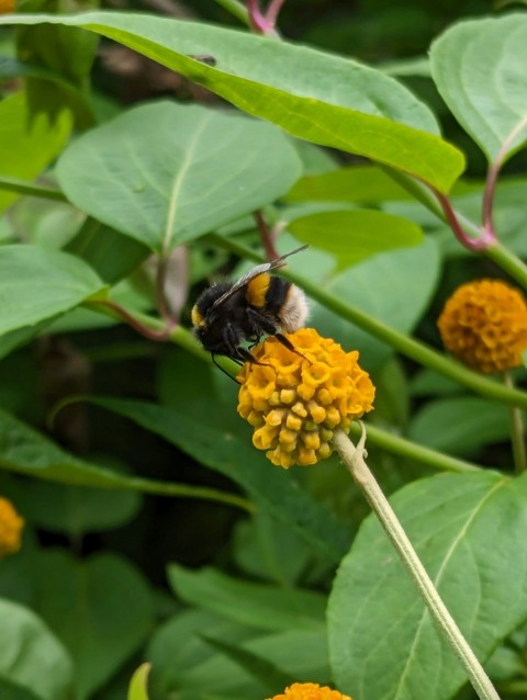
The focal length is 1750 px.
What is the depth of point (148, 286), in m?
0.305
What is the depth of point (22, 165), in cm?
30.8
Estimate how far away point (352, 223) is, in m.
0.296
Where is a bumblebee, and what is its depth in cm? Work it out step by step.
Location: (248, 312)
Endpoints: (197, 337), (298, 288)
Size in the image = sqrt((298 - 197)^2 + (337 - 288)^2) = 112 px
Real size: about 1.6 cm
Distance = focal length * real size / size in the image = 1750 * 1.6 / 112 = 25.0 cm
